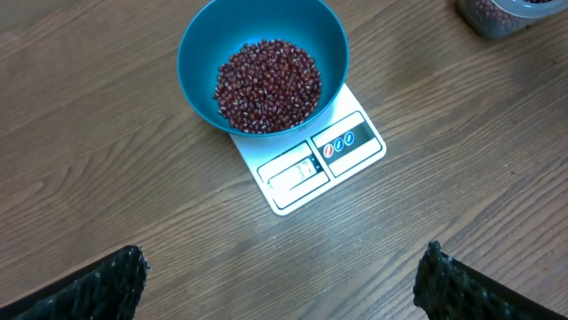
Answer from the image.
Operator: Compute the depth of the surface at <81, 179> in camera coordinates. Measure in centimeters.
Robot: 36.7 centimeters
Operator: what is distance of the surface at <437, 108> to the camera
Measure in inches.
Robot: 14.2 inches
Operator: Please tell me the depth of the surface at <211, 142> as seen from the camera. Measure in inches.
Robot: 14.5 inches
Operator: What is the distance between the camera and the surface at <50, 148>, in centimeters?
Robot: 38.1 centimeters
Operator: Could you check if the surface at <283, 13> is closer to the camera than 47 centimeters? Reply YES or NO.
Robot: YES
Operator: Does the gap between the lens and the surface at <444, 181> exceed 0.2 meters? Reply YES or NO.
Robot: YES
